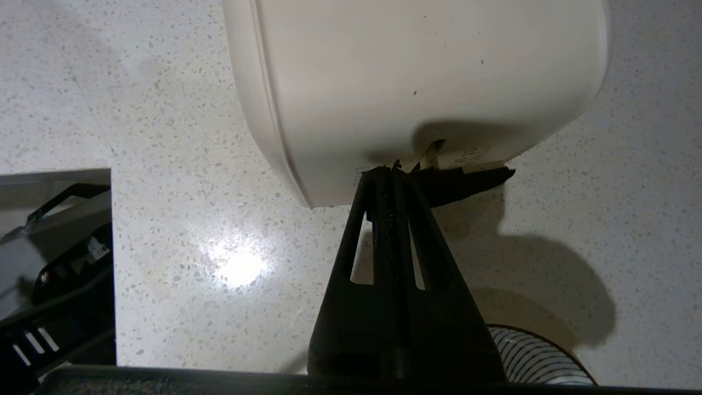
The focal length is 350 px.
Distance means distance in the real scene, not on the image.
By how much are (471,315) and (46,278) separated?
100.4 centimetres

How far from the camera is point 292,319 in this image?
25.4 centimetres

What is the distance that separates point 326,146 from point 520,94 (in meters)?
0.061

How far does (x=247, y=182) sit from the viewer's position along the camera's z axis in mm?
259

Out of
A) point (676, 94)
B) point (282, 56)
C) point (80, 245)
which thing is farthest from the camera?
point (80, 245)

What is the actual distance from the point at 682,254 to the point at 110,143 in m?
0.443

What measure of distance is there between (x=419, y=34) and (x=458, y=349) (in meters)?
0.084

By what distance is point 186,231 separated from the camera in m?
0.255

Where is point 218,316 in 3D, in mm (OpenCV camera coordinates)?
(-96, 84, 252)

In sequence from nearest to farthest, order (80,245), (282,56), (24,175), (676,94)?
(282,56)
(24,175)
(676,94)
(80,245)

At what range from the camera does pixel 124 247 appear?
25.2 centimetres

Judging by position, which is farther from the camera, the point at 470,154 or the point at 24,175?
the point at 24,175

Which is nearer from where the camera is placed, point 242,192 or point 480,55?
point 480,55

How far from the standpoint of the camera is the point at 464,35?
103 millimetres

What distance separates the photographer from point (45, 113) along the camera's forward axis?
10.03 inches

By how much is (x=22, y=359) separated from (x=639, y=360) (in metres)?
0.927

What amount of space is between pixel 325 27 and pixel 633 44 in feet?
1.006

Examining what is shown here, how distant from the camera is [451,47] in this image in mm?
102

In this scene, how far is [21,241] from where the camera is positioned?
2.548 feet

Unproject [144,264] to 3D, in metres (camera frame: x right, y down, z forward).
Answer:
(-0.149, 0.046, 0.252)

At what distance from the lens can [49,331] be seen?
69.7cm

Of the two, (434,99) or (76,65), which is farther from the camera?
(76,65)

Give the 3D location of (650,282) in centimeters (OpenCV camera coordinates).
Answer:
(23.1, 6.4, 27.0)
